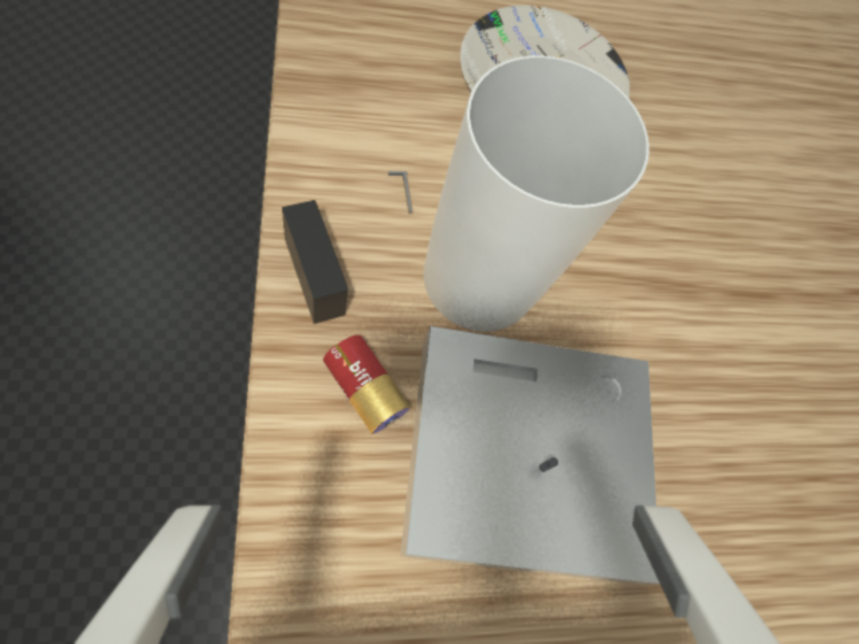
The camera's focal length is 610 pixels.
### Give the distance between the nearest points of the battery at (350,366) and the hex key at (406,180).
10 cm.

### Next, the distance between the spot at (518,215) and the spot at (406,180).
17 cm.

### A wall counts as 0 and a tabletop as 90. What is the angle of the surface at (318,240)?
90 degrees.

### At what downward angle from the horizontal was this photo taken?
65 degrees.

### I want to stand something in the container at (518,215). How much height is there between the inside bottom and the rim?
14 cm.

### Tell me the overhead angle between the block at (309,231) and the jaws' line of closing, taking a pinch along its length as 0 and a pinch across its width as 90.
69 degrees.

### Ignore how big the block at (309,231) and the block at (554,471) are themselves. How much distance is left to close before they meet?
5 cm.

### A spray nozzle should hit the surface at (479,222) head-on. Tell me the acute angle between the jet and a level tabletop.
1 degree.

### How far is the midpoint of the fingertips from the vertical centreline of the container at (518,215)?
18 cm.

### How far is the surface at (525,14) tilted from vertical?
69 degrees.

